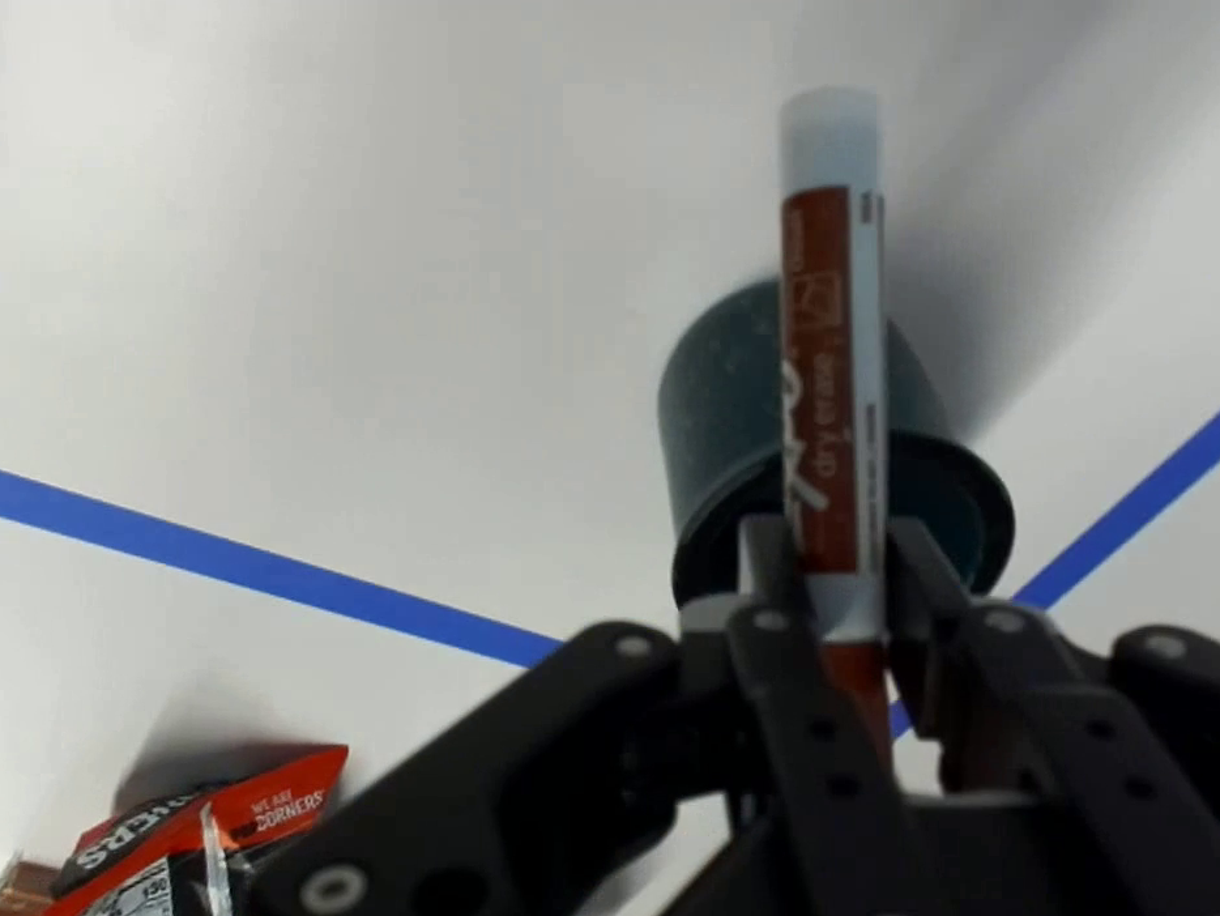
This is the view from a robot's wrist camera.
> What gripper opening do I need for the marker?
1.7 cm.
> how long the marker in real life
9.4 cm.
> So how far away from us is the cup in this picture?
30.9 cm.
